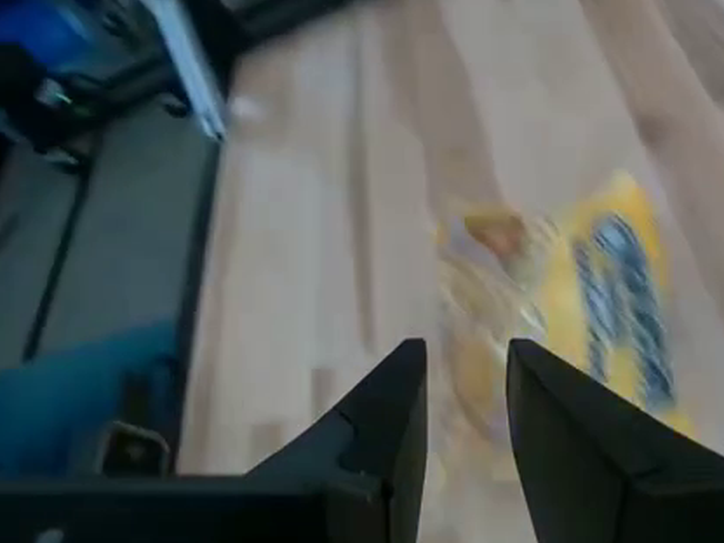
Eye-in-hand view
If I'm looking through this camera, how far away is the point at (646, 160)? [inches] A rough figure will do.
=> about 12 inches
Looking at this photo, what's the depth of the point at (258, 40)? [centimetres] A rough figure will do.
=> about 60 centimetres
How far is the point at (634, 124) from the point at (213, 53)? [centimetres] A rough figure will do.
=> about 44 centimetres
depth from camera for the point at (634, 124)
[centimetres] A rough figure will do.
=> about 32 centimetres
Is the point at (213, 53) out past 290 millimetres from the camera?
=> yes
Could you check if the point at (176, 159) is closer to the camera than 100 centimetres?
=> yes
